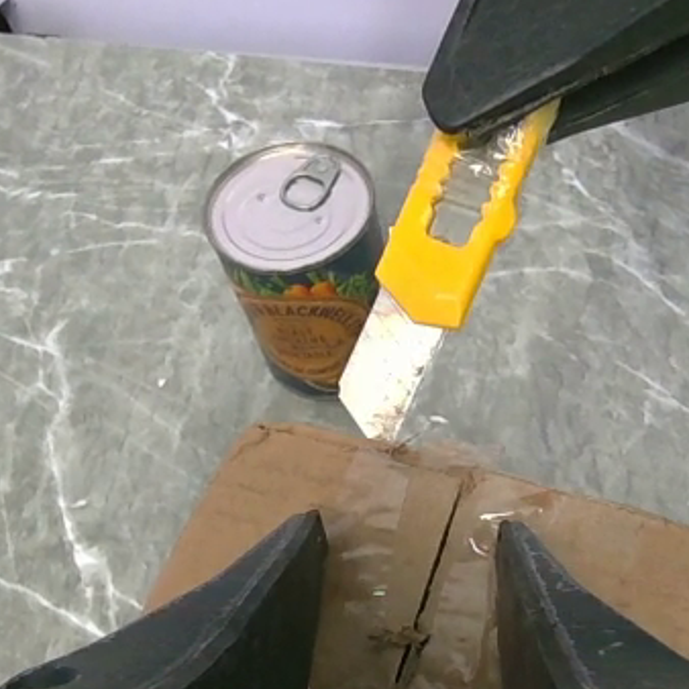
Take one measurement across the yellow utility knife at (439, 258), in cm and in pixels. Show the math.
Real size ~ 6.8 cm
Edges: (363, 429), (494, 135)
Apparent size = sqrt((494 - 363)**2 + (429 - 135)**2) = 322 px
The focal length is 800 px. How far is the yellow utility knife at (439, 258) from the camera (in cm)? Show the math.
Depth = focal length * real size / apparent size = 800 * 6.8 / 322 = 16.9 cm
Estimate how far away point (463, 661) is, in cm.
14.5
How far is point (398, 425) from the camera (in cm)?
17.1
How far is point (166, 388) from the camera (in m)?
0.432
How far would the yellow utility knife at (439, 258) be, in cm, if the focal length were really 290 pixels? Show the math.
Depth = focal length * real size / apparent size = 290 * 6.8 / 322 = 6.1 cm
